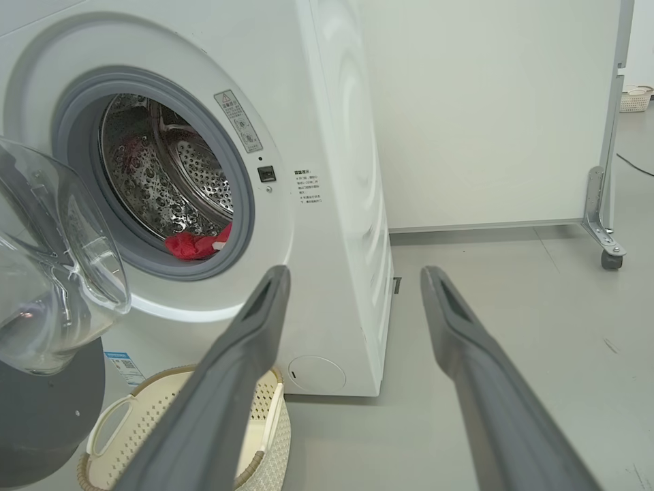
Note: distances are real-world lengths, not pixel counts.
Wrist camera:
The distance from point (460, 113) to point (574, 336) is 60.2 centimeters.
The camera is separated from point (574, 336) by 64.8 centimeters.
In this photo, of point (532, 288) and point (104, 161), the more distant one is point (532, 288).
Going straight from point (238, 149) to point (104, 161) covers 31.4 centimeters.
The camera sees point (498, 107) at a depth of 85.2 centimeters.
